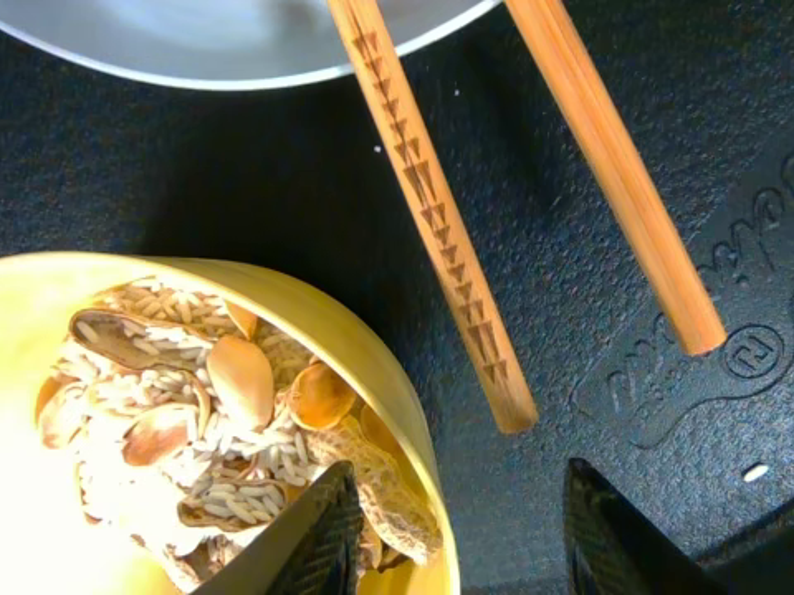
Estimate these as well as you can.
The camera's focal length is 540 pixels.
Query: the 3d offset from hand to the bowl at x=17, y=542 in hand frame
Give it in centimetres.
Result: 10.5cm left, then 3.6cm down, then 1.7cm forward
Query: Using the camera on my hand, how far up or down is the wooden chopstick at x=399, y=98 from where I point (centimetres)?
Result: 6.3cm up
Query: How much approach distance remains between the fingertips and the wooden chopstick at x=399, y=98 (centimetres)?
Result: approx. 2.4cm
